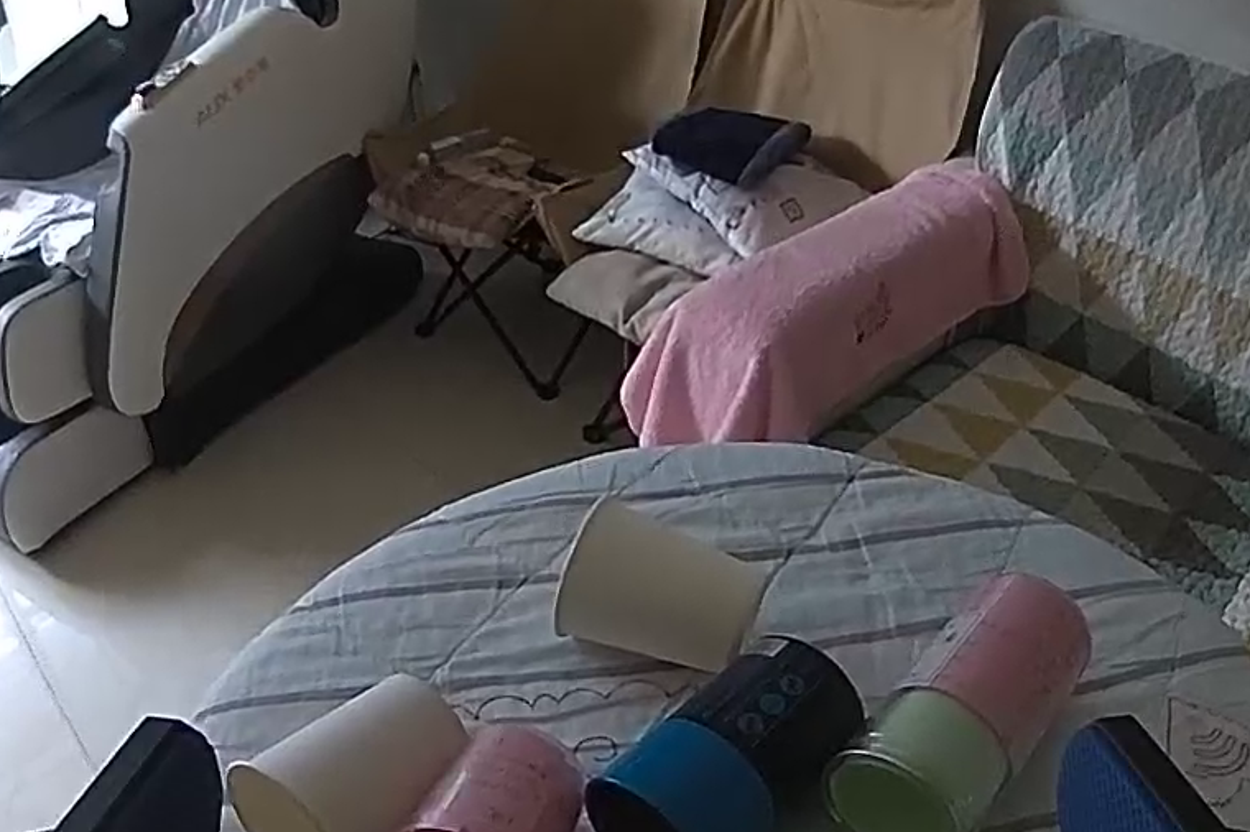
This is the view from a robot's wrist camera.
What translation vector, in cm, points from the camera to the white cup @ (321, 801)? Axes: x right, y down, z forward. -> -11.7, 13.9, 35.2
